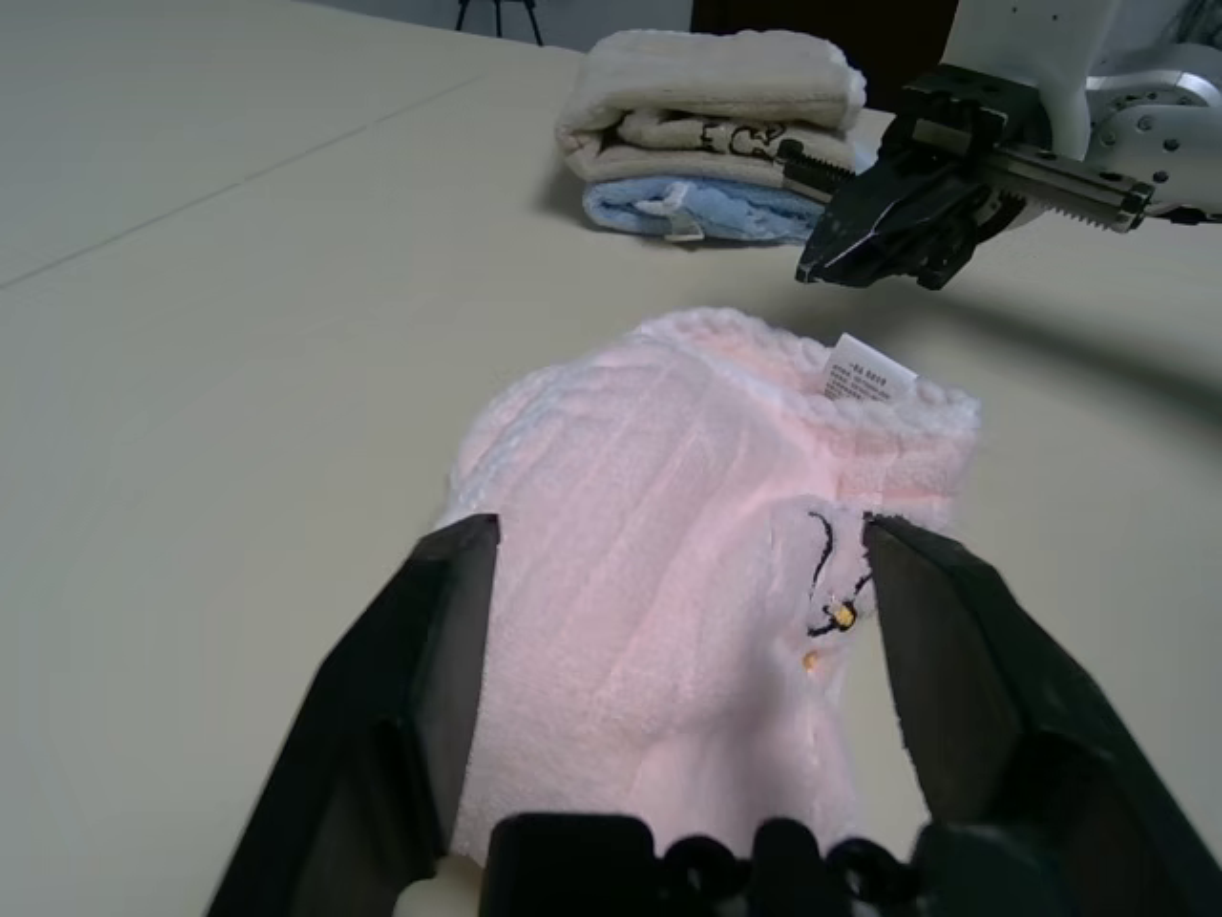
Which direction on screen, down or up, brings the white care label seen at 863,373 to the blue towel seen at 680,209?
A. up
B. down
A
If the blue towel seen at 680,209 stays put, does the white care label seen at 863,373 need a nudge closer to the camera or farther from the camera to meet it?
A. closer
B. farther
B
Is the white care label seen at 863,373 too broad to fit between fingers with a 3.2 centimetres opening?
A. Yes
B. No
B
